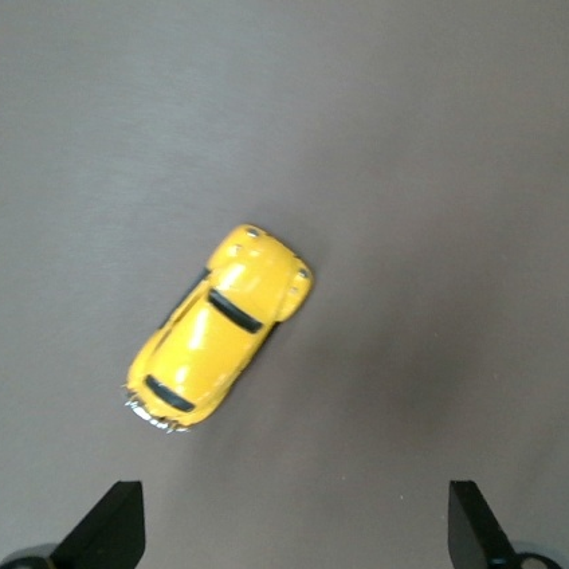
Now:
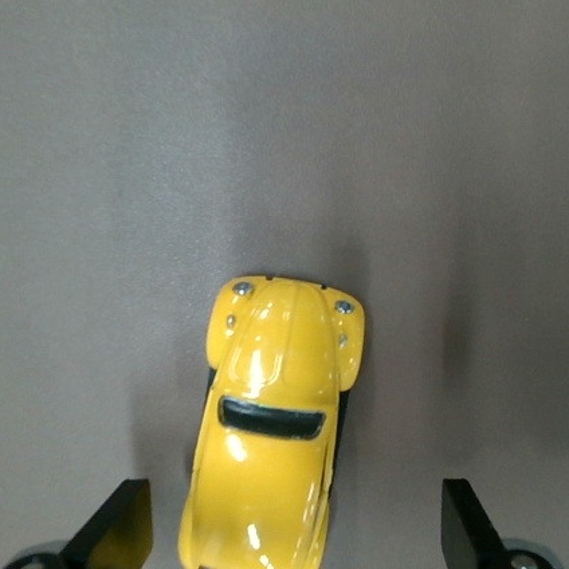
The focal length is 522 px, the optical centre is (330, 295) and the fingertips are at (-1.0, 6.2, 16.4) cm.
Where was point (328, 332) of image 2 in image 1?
[287, 282]
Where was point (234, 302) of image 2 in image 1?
[243, 238]
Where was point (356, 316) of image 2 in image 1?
[307, 282]
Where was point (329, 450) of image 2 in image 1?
[254, 349]
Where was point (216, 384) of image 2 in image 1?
[209, 278]
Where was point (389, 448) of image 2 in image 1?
[284, 370]
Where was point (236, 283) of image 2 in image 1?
[249, 228]
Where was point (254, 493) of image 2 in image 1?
[200, 348]
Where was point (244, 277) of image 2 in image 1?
[254, 226]
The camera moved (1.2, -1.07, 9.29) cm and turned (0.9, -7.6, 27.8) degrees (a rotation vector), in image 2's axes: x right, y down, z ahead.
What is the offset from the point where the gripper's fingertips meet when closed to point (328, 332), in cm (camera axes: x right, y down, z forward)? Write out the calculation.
Same point in image 1: (287, 282)
Lens distortion: small
Without the rotation = (287, 282) rotated by (-0.9, 7.6, -27.8) degrees = (355, 295)
Parallax in y = 295 - 332 = -37 px
Pixels from centre = 295 - 295 = 0 px
Depth = (focal length * move down - pixels from centre * move ahead) / parallax = (522 * (-1.07) - 0 * 9.29) / (-37) = (-558.54 - 0) / (-37) = -558.54 / (-37) = 15.1 cm
Right of the camera = (x - centre x) * depth / focal length = (328 - 330) * 15.1 / 522 = -0.1 cm
Down from the camera = (y - centre y) * depth / focal length = (332 - 295) * 15.1 / 522 = 1.1 cm
Offset = (right, down, depth) - fingertips = (-0.1, 1.1, 15.1) - (-1.0, 6.2, 16.4) = (0.9, -5.1, -1.3) cm
Would closing now pinch that exact spot? no
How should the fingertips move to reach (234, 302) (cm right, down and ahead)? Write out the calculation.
Same point in image 1: (243, 238)
Lens distortion: small
Without the rotation = (243, 238) rotated by (-0.9, 7.6, -27.8) degrees = (296, 277)
Parallax in x = 296 - 234 = 62 px
Pixels from centre = 296 - 330 = -34 px
Depth = (focal length * move right - pixels from centre * move ahead) / parallax = (522 * 1.2 - (-34) * 9.29) / 62 = (626.4 - (-315.86)) / 62 = 942.26 / 62 = 15.2 cm
Right of the camera = (x - centre x) * depth / focal length = (234 - 330) * 15.2 / 522 = -2.8 cm
Down from the camera = (y - centre y) * depth / focal length = (302 - 295) * 15.2 / 522 = 0.2 cm
Offset = (right, down, depth) - fingertips = (-2.8, 0.2, 15.2) - (-1.0, 6.2, 16.4) = (-1.8, -6.0, -1.2) cm
Would closing now pinch that exact spot? no
